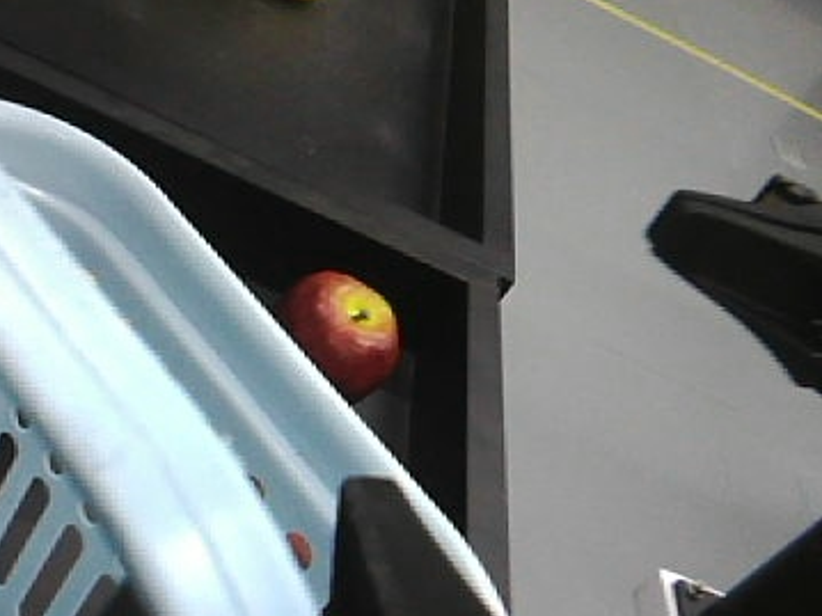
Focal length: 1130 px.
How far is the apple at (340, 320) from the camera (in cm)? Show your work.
True span ≈ 7.1 cm
Edge pixels: (302, 277), (388, 375)
Span in the image = √((388 − 302)² + (375 − 277)²) = 130 px
Distance = focal length × true span / span in the image = 1130 × 7.1 / 130 = 61.7 cm
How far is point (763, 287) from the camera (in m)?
0.38
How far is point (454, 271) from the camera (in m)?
0.71
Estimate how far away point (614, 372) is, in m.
2.17
